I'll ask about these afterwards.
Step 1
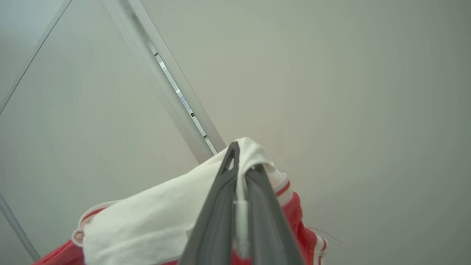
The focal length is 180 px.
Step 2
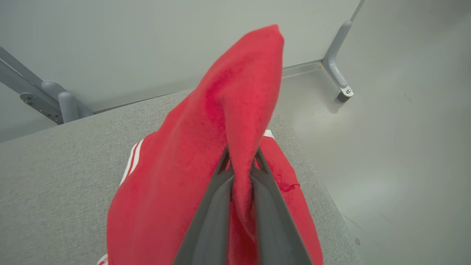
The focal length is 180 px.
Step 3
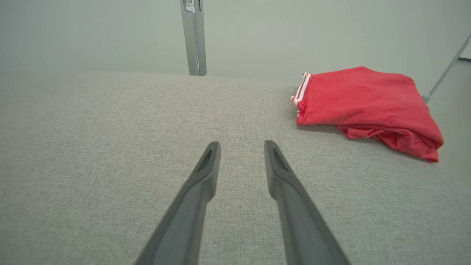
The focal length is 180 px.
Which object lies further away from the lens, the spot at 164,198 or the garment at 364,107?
The garment at 364,107.
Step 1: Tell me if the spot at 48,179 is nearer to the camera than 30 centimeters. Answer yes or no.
No.
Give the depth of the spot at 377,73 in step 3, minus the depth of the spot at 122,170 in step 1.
-9.8 centimeters.
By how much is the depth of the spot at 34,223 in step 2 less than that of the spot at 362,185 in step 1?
13.2 centimeters.
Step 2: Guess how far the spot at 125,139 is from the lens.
Roughly 24.7 centimeters.
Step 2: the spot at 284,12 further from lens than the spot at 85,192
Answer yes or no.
Yes.
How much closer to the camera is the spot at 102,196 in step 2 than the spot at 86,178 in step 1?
25.2 centimeters.
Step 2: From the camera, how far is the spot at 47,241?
Roughly 18.6 centimeters.
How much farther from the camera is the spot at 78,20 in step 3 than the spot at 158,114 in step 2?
31.4 centimeters.
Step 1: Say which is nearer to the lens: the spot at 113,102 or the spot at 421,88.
The spot at 421,88.
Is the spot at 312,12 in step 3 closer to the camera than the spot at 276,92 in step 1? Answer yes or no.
No.
